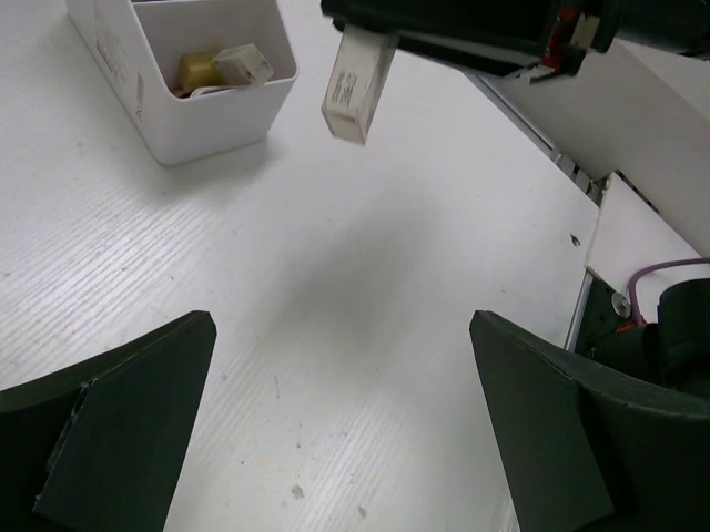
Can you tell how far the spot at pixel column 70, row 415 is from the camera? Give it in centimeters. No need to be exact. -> In camera coordinates, the spot at pixel column 70, row 415 has a depth of 8 centimeters.
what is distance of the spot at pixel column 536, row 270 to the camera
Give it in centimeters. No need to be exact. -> Relative to the camera, the spot at pixel column 536, row 270 sits at a depth of 45 centimeters.
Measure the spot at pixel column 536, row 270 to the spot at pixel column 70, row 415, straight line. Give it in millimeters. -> Straight-line distance, the spot at pixel column 536, row 270 to the spot at pixel column 70, row 415: 438 millimeters.
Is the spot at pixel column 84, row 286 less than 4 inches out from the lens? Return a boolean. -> false
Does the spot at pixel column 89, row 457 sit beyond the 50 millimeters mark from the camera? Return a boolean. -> true
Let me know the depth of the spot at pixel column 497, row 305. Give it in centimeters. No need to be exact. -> Relative to the camera, the spot at pixel column 497, row 305 sits at a depth of 40 centimeters.
